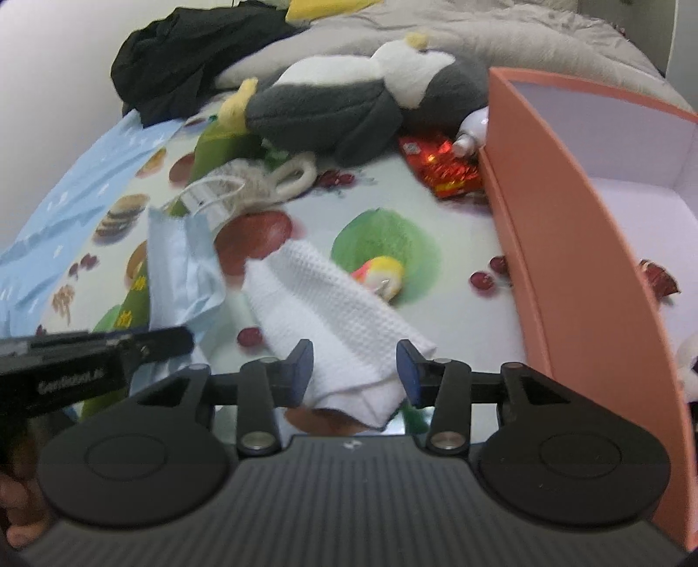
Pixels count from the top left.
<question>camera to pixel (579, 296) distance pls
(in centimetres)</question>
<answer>About 12.4 cm.</answer>
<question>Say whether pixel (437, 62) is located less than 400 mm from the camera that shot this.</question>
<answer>Yep</answer>
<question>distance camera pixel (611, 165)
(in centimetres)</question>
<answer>It's roughly 27.1 cm from the lens.</answer>
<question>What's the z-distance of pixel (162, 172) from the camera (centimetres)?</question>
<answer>Somewhere near 42.2 cm.</answer>
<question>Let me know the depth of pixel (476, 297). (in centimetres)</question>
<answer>Looks like 22.5 cm.</answer>
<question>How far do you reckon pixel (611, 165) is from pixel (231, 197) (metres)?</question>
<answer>I'd say 0.419 m.</answer>
